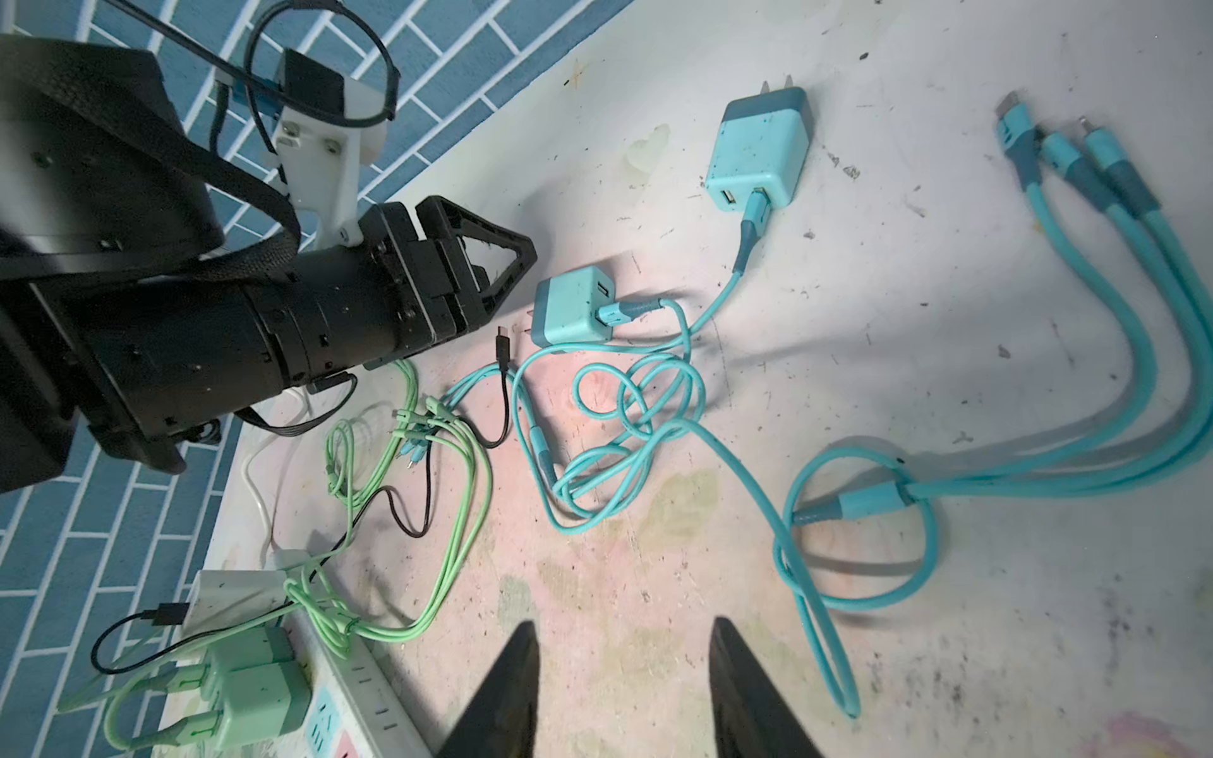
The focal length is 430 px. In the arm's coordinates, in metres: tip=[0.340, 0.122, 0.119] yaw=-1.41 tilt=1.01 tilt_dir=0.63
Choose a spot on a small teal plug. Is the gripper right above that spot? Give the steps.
Small teal plug: at (573, 314)
Spot straight below the gripper: (764, 612)
Offset right in the picture ≈ -0.077 m
Offset up in the picture ≈ 0.143 m
Picture right, in the arm's axes = (cos(yaw), sin(yaw)) = (cos(-1.41), sin(-1.41)) = (0.160, -0.987)
Picture up, in the arm's axes = (-sin(yaw), cos(yaw)) = (0.987, 0.160)
Move = offset right × picture right + offset up × picture up = -0.077 × (0.160, -0.987) + 0.143 × (0.987, 0.160) = (0.129, 0.099) m
Target = tip + move = (0.340, 0.122) + (0.129, 0.099) = (0.469, 0.221) m
Distance to move = √(0.129² + 0.099²) = 0.163 m
Lined up (within 0.02 m)? 0.163 ≥ 0.02, so no
